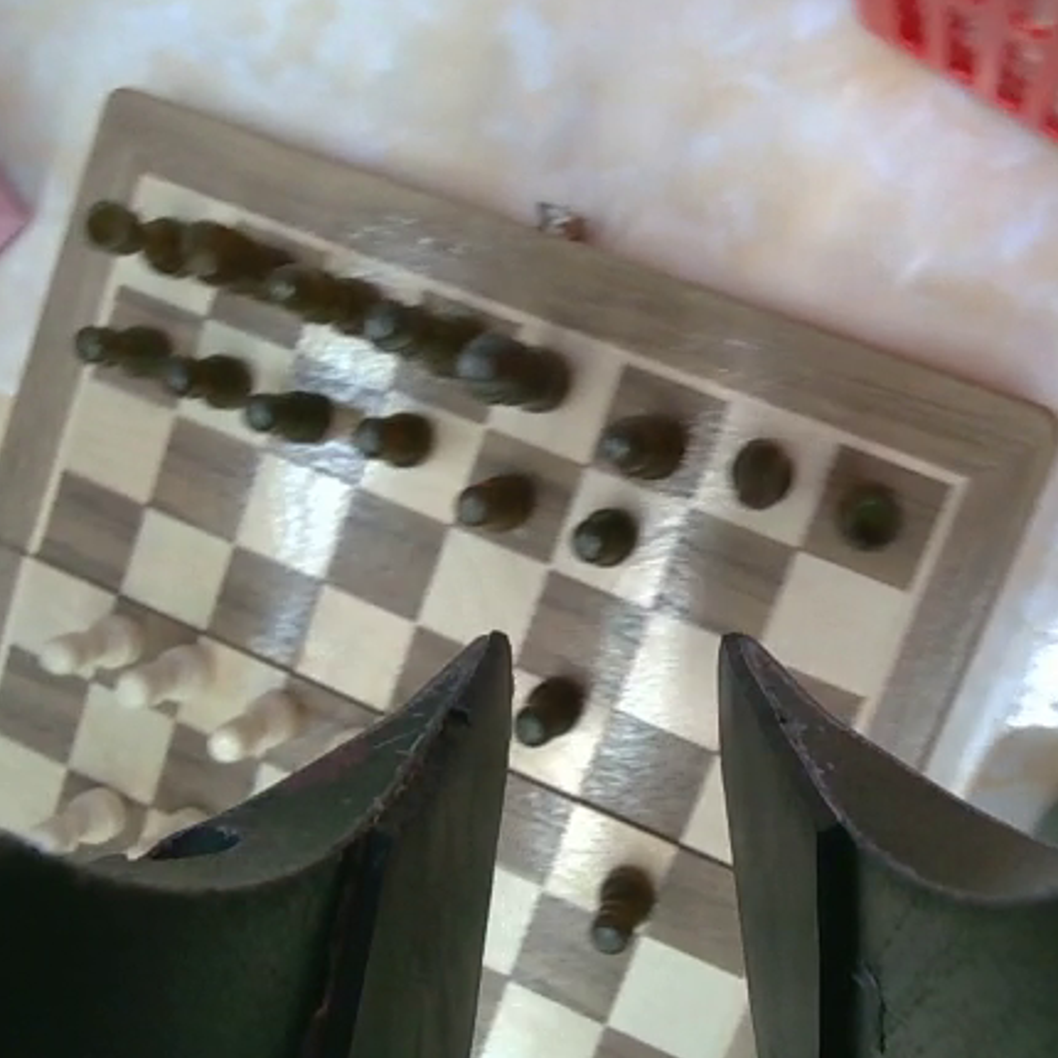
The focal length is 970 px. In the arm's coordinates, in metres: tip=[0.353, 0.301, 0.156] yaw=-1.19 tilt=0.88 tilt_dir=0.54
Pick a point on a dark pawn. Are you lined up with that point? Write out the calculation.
Dark pawn: at (626, 904)
Spot straight below the gripper: (697, 597)
Error right in the picture ≈ -0.016 m
Error up in the picture ≈ -0.081 m
Picture right, in the arm's axes = (cos(yaw), sin(yaw)) = (cos(-1.19), sin(-1.19)) = (0.372, -0.928)
Picture up, in the arm's axes = (-sin(yaw), cos(yaw)) = (0.928, 0.372)
Move = error right × picture right + error up × picture up = -0.016 × (0.372, -0.928) + (-0.081) × (0.928, 0.372) = (-0.081, -0.015) m
Goal = tip + move = (0.353, 0.301) + (-0.081, -0.015) = (0.272, 0.286) m
Distance to move = √((-0.081)² + (-0.015)²) = 0.082 m
Lined up (within 0.02 m)? 0.082 ≥ 0.02, so no
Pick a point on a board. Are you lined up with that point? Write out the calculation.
Board: at (321, 567)
Spot straight below the gripper: (697, 597)
Error right in the picture ≈ -0.110 m
Error up in the picture ≈ 0.006 m
Picture right, in the arm's axes = (cos(yaw), sin(yaw)) = (cos(-1.19), sin(-1.19)) = (0.372, -0.928)
Picture up, in the arm's axes = (-sin(yaw), cos(yaw)) = (0.928, 0.372)
Move = error right × picture right + error up × picture up = -0.110 × (0.372, -0.928) + 0.006 × (0.928, 0.372) = (-0.035, 0.104) m
Goal = tip + move = (0.353, 0.301) + (-0.035, 0.104) = (0.318, 0.405) m
Distance to move = √((-0.035)² + 0.104²) = 0.110 m
Lined up (within 0.02 m)? 0.110 ≥ 0.02, so no
